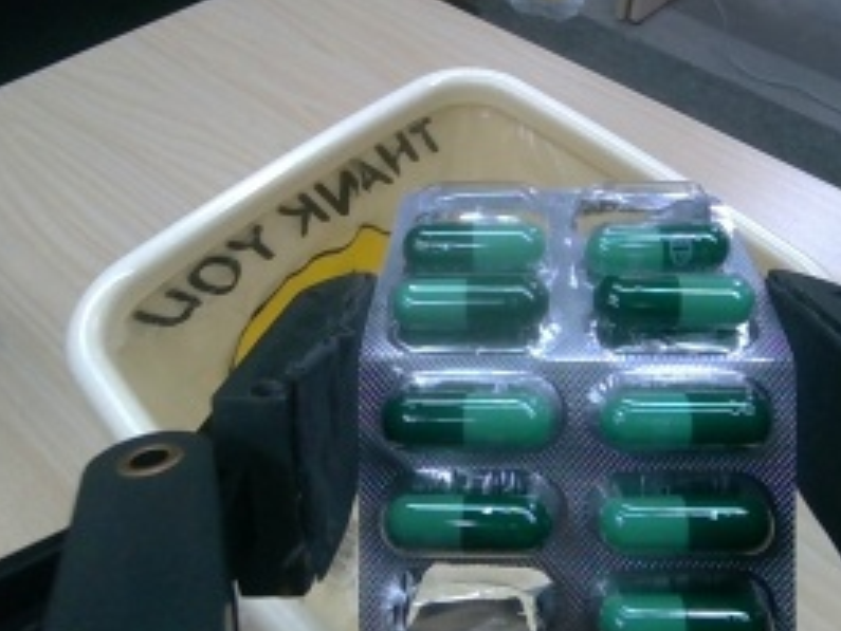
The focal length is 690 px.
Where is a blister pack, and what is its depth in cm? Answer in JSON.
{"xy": [576, 366], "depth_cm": 8.0}
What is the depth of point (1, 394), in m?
0.312
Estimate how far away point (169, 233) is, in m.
0.185
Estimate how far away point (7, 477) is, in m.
0.288
